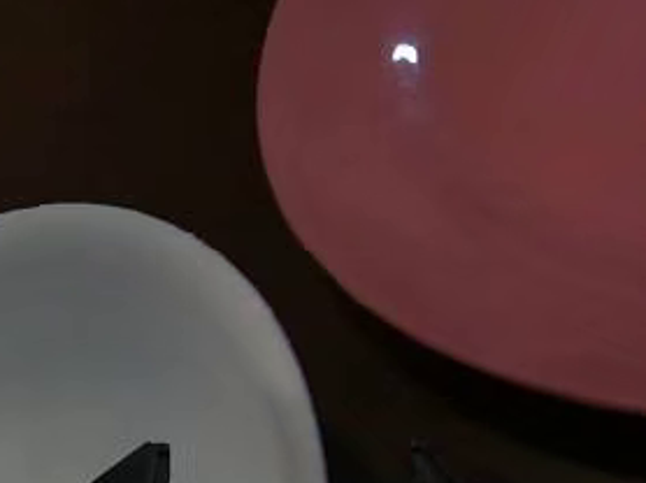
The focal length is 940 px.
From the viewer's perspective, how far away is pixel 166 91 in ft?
0.881

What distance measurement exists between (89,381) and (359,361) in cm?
5.3

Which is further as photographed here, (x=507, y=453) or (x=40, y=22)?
(x=40, y=22)

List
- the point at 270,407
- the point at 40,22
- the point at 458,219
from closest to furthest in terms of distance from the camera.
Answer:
1. the point at 270,407
2. the point at 458,219
3. the point at 40,22

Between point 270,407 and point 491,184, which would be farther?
point 491,184

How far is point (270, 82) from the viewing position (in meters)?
0.206

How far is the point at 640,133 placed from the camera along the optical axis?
187mm

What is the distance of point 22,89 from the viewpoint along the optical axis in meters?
0.308

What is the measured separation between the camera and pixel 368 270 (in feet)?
0.553

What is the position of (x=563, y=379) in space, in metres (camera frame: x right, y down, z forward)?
(0.034, 0.020, 0.138)

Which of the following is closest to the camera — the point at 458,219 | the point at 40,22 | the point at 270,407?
the point at 270,407

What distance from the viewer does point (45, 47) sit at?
316mm

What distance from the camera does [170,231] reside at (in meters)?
0.145

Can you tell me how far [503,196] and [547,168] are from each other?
1.0 cm

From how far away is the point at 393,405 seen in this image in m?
0.179

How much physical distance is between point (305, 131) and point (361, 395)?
5.6 cm

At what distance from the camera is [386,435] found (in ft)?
0.575

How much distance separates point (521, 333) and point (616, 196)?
0.042m

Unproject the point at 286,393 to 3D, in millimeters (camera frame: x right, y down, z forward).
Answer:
(-5, 20, 122)

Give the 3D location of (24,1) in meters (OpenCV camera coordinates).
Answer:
(-0.110, -0.088, 0.345)

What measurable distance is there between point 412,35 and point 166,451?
14.1cm
